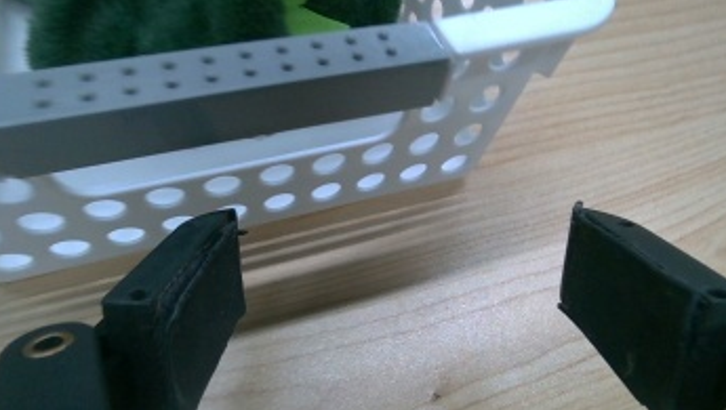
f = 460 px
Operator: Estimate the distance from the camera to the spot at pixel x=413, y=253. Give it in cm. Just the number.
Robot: 14.8
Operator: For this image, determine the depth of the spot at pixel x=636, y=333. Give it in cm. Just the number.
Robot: 7.7
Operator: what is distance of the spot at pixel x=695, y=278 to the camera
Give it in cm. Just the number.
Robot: 6.9
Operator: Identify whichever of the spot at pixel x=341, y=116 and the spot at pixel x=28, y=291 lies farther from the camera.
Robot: spot at pixel x=28, y=291
